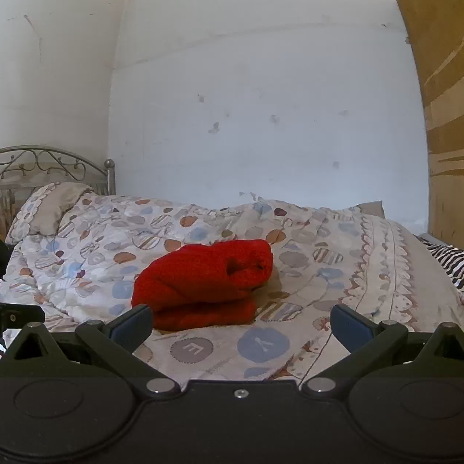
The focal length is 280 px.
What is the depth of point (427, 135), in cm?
128.2
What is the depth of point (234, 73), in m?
1.61
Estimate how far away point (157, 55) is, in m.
1.74
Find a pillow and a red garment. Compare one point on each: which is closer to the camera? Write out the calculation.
Pillow: pixel (43, 209), depth ~ 91.3 cm
Red garment: pixel (198, 285), depth ~ 36.4 cm
Depths: 36.4 < 91.3
Answer: red garment
